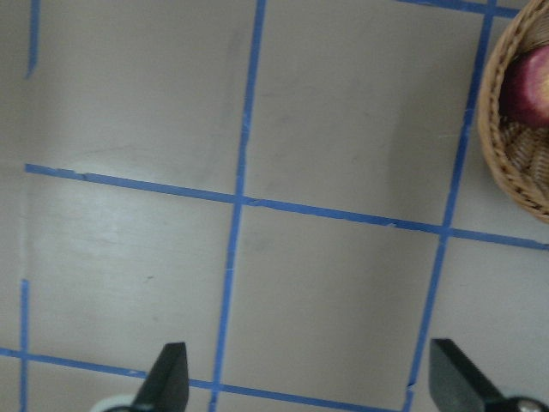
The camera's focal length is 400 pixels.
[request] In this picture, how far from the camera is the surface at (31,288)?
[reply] about 49.7 cm
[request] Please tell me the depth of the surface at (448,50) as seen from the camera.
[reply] about 43.4 cm
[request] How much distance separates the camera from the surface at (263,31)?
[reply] about 43.7 cm
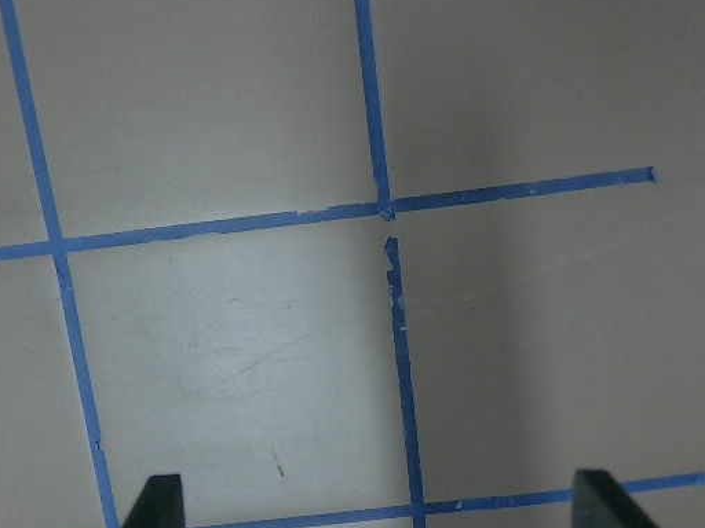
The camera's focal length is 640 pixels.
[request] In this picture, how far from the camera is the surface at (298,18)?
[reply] about 41.6 cm
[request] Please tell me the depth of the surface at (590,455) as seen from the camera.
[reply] about 51.7 cm
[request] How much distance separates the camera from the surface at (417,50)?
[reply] about 42.3 cm
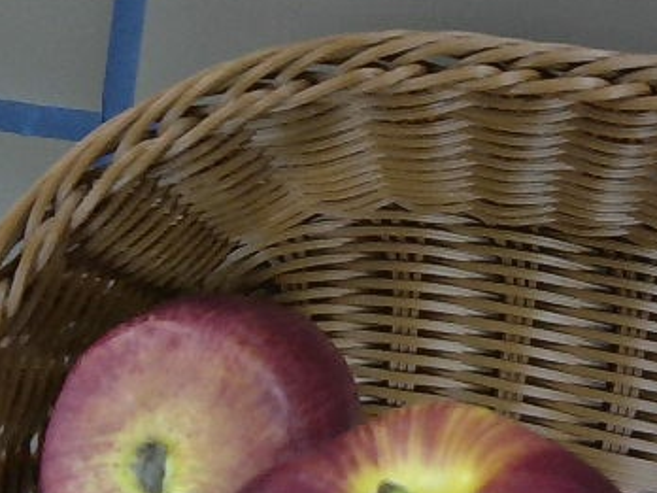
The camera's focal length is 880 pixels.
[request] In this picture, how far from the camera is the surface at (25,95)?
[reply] about 27.0 cm
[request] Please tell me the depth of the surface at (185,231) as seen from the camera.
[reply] about 23.7 cm
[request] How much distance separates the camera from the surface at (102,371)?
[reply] about 19.9 cm
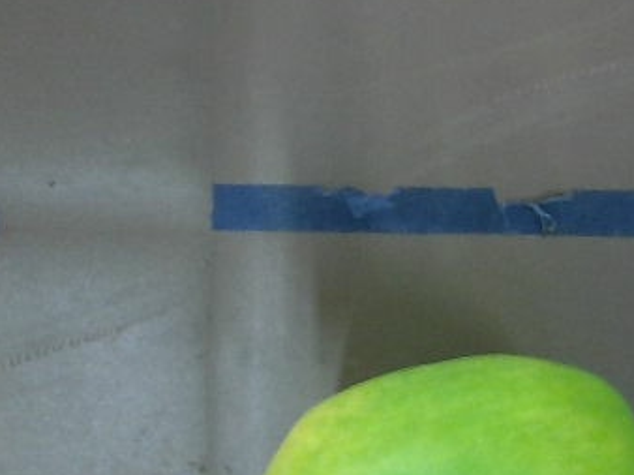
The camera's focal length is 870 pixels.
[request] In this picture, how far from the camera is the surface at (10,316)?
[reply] about 19.3 cm
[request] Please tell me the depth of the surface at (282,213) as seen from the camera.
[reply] about 18.2 cm
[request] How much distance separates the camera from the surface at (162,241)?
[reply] about 18.6 cm
